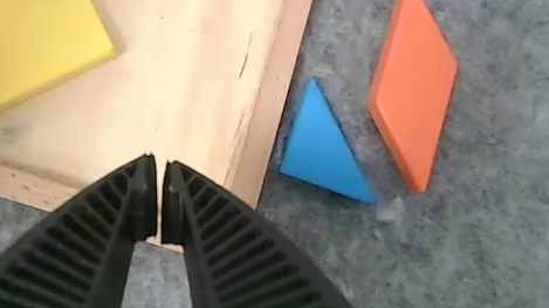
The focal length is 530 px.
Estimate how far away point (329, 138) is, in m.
0.179
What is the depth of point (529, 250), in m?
0.184
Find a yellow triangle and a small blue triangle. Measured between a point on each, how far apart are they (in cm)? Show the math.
Yellow triangle: pixel (35, 32), depth ≈ 17.9 cm
Small blue triangle: pixel (318, 157), depth ≈ 17.8 cm
Difference in the image plane ≈ 10.5 cm
Depth difference = 17.9 − 17.8 = 0.1 cm
Straight-line distance = √(difference in the image plane² + depth difference²) = √(10.5² + 0.1²) = 10.5 cm
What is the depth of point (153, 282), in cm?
17.7
